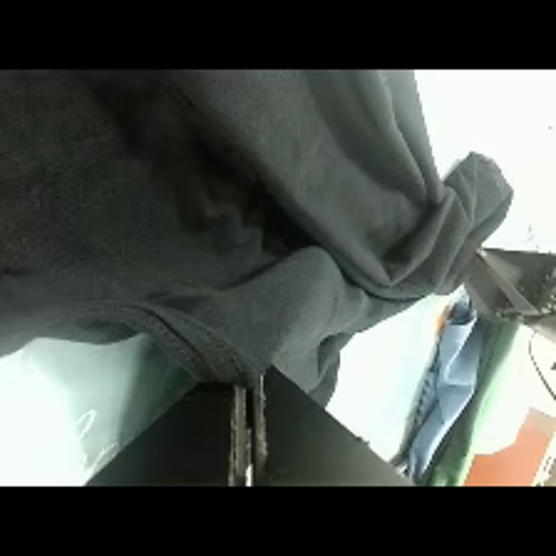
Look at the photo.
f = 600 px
Question: Along the viewing direction, how far away is the surface at (x=147, y=145)?
A. 6 inches
B. 9 inches
Answer: B

Question: Quick check: how far is the surface at (x=78, y=457) from the surface at (x=125, y=224)?
A. 2 inches
B. 4 inches
C. 8 inches
Answer: B

Question: What's the camera depth reading for the surface at (x=105, y=366)?
A. 10 inches
B. 5 inches
Answer: A

Question: Okay, the surface at (x=361, y=408) versus the surface at (x=95, y=90): which one's closer to the camera?
A. the surface at (x=361, y=408)
B. the surface at (x=95, y=90)
Answer: B

Question: Depth reading at the surface at (x=40, y=385)?
A. 9 inches
B. 2 inches
C. 3 inches
D. 5 inches
Answer: A

Question: What's the z-distance of the surface at (x=125, y=224) from the camera?
A. 9 inches
B. 13 inches
Answer: A

Question: please estimate depth for the surface at (x=78, y=457)
A. 24 inches
B. 6 inches
C. 10 inches
D. 15 inches
Answer: C

